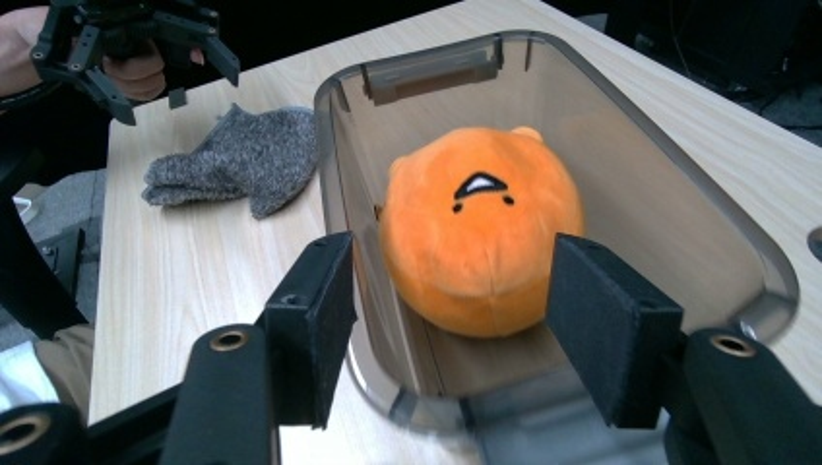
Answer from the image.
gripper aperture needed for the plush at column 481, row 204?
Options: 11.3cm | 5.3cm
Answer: 11.3cm
